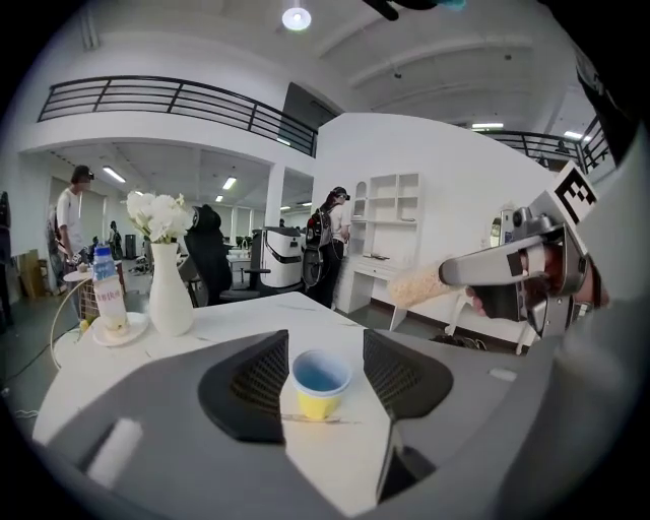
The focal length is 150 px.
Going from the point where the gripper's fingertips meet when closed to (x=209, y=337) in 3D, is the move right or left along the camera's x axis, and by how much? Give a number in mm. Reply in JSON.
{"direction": "left", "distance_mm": 261}

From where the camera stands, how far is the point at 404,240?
195.4 centimetres

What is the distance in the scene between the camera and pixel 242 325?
1.131 feet

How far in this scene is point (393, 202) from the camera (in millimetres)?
1990

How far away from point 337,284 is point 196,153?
3473 millimetres

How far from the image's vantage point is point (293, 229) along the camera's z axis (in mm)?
2181

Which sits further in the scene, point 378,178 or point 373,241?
point 373,241

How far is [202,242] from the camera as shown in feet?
2.85

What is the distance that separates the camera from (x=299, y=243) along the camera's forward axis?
2.28 meters

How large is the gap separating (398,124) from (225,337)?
10.158 feet

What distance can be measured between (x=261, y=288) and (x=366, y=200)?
6.396 ft

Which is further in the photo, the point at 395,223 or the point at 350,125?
the point at 350,125

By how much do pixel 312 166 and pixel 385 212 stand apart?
209.8cm

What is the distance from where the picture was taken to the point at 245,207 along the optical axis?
4975mm

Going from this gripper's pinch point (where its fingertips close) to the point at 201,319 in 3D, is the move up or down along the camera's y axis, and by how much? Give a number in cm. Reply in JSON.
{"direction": "down", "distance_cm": 11.1}

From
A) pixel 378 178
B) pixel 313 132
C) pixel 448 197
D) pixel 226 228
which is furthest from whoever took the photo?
pixel 226 228

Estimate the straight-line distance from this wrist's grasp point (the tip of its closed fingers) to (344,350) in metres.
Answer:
0.25

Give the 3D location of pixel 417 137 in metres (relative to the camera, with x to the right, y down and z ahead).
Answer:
(1.359, -1.729, 1.667)

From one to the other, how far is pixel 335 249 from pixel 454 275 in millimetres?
1725

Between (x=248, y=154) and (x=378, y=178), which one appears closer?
(x=378, y=178)

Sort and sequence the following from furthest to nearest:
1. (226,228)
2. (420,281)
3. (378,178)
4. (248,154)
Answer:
1. (226,228)
2. (248,154)
3. (378,178)
4. (420,281)

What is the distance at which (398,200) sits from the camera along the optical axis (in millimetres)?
1867

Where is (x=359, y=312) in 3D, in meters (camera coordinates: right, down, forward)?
(0.498, 0.779, 2.060)

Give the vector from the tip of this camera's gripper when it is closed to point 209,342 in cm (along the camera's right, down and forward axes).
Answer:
(-25.0, 12.9, 14.6)

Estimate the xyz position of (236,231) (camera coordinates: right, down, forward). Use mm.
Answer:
(-3072, -919, 4921)

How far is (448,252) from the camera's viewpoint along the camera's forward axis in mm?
1558

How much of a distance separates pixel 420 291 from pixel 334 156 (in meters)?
3.37
